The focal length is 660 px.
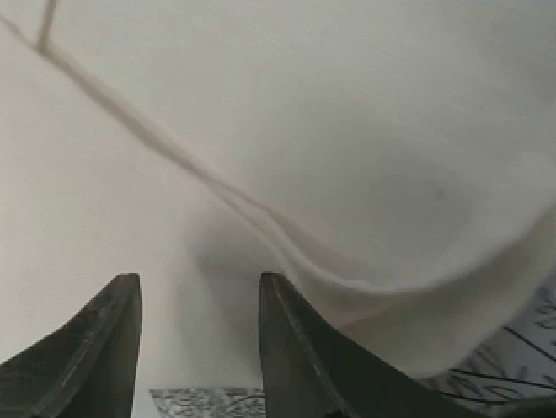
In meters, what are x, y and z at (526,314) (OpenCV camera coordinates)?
(0.043, 0.018, 0.120)

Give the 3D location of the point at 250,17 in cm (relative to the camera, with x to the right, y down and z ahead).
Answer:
(-0.7, -4.4, 15.1)

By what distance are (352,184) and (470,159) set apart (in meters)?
0.025

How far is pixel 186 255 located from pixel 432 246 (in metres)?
0.068

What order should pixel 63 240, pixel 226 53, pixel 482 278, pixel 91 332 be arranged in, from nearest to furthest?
pixel 91 332 < pixel 482 278 < pixel 226 53 < pixel 63 240

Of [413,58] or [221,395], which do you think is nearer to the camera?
[413,58]

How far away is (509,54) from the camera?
11.7 cm

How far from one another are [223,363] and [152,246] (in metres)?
0.037

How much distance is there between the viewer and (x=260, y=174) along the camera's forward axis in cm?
15.4

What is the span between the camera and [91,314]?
11.2 cm

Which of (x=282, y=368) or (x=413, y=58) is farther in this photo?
(x=413, y=58)

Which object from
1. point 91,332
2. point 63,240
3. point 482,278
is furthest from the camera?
point 63,240

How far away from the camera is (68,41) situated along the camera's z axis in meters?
0.194

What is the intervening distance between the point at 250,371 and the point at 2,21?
0.471 ft

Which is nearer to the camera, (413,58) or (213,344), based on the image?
(413,58)

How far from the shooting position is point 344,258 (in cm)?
14.2

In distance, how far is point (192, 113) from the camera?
0.165 metres

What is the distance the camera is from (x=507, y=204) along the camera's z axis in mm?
120

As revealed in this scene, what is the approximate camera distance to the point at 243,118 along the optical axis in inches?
6.12

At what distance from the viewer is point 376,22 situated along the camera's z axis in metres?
0.131

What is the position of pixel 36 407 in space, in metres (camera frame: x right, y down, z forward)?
(-0.028, 0.023, 0.073)
